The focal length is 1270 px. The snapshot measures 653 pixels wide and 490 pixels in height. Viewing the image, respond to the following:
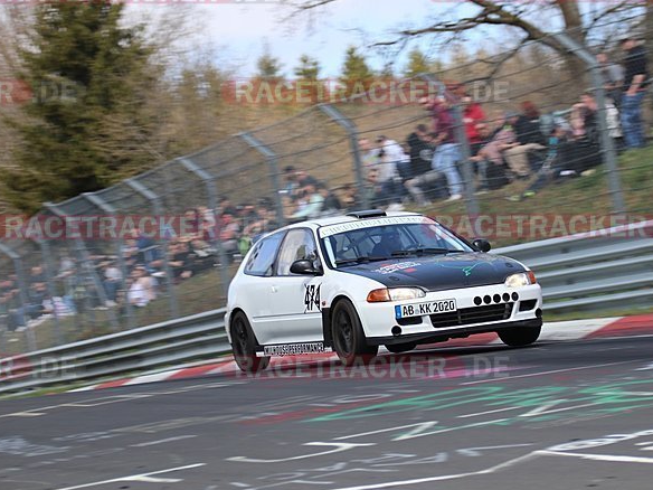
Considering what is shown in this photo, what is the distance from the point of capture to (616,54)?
12.6 metres

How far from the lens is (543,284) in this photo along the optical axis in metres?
14.0

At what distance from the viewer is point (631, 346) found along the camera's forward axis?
10115mm

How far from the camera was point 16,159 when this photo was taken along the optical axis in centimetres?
3670

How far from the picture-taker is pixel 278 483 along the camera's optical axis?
598cm

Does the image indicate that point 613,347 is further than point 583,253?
No

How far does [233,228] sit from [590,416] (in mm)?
11188

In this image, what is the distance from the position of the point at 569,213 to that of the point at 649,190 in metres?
1.07

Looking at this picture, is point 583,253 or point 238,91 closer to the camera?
point 583,253

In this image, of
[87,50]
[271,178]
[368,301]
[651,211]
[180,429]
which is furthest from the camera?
[87,50]

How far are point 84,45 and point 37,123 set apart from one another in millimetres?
2643

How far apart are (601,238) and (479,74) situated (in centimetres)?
239

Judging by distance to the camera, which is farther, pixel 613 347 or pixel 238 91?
pixel 238 91

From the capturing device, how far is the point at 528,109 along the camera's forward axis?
13.4 meters

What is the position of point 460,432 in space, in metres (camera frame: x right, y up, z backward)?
(0.72, -1.02, -6.85)

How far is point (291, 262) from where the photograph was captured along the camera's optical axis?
12.8 meters

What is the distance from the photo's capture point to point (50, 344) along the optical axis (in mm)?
22436

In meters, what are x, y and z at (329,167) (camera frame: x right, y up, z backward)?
(0.04, 0.97, -15.86)

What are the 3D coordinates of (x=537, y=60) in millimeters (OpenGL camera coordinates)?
(2305, 2012, -13813)

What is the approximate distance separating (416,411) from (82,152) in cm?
2824

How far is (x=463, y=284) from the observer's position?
1094 centimetres

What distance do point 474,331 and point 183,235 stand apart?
8.19m

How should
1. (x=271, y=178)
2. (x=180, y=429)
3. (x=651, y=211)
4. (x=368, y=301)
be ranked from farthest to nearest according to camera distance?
(x=271, y=178), (x=651, y=211), (x=368, y=301), (x=180, y=429)
